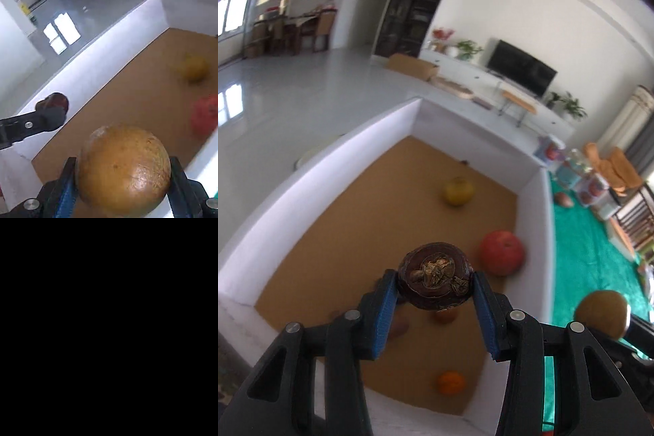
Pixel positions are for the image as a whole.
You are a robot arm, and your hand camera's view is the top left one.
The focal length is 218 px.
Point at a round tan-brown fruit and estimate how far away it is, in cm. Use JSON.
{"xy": [124, 172], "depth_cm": 9.0}
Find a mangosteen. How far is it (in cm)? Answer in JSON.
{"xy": [55, 101], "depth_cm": 18.2}
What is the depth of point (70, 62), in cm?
38.8
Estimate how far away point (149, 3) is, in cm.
44.2
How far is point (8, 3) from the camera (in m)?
2.29
